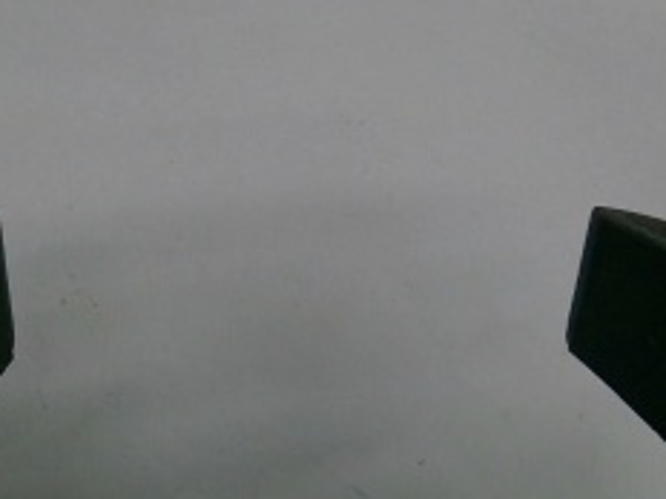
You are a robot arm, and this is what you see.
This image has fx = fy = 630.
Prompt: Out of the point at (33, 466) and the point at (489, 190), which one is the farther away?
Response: The point at (489, 190), I'd say.

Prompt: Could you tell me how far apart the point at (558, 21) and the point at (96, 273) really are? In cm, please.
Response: Somewhere around 17.1 cm.

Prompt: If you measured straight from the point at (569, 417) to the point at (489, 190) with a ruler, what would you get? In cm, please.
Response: Around 5.8 cm, point to point.

